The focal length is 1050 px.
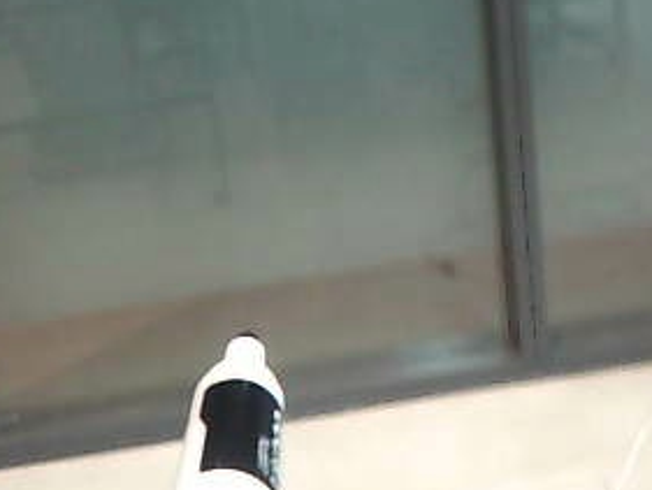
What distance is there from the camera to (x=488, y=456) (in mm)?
1727

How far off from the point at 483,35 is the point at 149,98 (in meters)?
0.536

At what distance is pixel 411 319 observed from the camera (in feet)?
6.003

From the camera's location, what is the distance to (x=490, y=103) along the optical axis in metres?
1.729

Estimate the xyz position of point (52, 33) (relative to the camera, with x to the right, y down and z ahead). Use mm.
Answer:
(-408, -314, 1567)

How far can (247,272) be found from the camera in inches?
68.73

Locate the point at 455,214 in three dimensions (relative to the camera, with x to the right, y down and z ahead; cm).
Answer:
(21.8, -5.0, 178.4)

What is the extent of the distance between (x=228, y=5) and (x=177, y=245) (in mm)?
388

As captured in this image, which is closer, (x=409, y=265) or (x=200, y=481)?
(x=200, y=481)

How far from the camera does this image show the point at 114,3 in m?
1.572

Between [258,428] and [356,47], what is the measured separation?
5.067 ft

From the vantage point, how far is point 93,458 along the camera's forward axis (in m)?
1.673

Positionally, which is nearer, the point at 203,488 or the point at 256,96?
the point at 203,488

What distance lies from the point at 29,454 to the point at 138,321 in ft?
0.906

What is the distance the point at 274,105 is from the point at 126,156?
247mm

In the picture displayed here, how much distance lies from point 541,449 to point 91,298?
2.556 ft

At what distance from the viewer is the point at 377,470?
1711 mm

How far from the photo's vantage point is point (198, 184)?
1.682m

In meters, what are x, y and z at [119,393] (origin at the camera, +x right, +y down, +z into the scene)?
(-0.349, 0.251, 1.760)

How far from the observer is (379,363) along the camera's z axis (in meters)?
1.836

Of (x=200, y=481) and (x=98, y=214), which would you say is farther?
(x=98, y=214)
